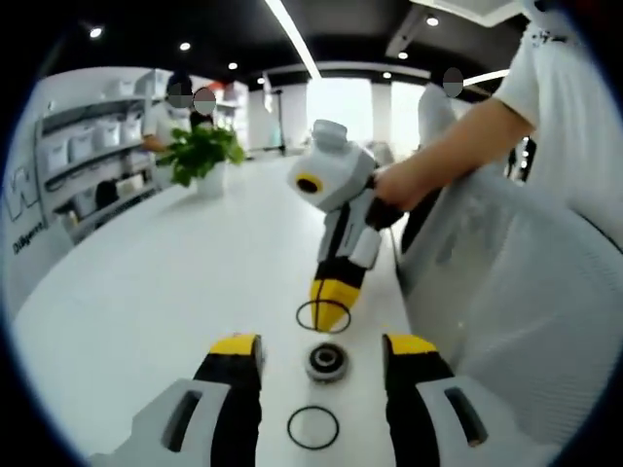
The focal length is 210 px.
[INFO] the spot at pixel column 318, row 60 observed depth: 3.191 m
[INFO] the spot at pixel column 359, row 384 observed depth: 0.157 m
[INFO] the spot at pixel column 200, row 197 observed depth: 0.747 m
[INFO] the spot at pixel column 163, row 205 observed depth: 0.709 m
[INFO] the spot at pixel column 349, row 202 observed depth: 0.200 m
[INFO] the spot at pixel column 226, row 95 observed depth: 3.027 m
